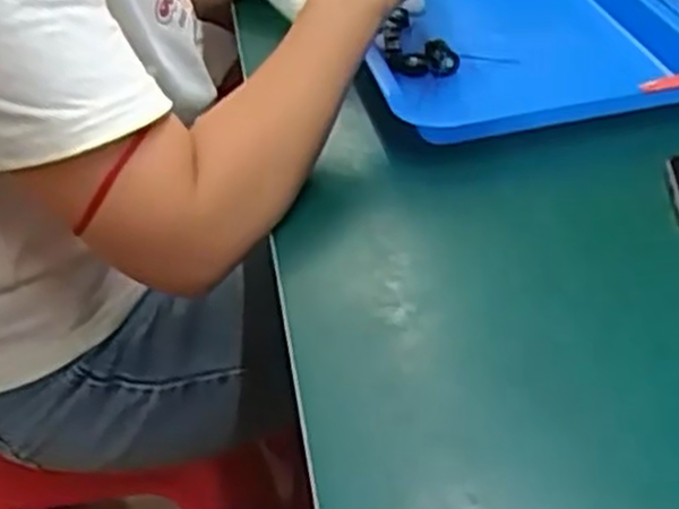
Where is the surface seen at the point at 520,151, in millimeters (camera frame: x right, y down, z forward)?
(130, -75, 618)

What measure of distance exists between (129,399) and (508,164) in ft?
1.085

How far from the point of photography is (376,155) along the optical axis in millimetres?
623

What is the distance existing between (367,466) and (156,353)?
0.290m

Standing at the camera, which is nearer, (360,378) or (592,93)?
(360,378)

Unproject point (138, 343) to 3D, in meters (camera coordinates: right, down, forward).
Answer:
(-0.145, 0.065, 0.676)

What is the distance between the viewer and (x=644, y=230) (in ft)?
1.731

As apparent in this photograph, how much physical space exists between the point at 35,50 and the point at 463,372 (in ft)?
0.881

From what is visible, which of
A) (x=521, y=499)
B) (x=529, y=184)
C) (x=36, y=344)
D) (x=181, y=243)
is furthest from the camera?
(x=36, y=344)

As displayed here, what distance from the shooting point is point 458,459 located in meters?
0.423

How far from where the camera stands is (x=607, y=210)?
0.546m

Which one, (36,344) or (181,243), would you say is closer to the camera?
(181,243)

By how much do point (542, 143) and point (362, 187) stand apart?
136 mm

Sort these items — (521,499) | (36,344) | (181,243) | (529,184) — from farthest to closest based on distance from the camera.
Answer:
(36,344), (529,184), (181,243), (521,499)

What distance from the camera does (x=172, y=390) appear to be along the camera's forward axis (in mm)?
676

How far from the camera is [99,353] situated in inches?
26.63

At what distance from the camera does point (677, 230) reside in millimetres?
526

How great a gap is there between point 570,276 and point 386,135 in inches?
7.52

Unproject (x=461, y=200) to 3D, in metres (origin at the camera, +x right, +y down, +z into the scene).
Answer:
(0.081, -0.036, 0.576)

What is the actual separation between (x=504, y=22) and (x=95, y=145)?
444mm

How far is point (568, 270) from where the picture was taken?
50.9cm

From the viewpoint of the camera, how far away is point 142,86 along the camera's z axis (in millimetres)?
496

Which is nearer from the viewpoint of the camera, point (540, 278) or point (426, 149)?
point (540, 278)
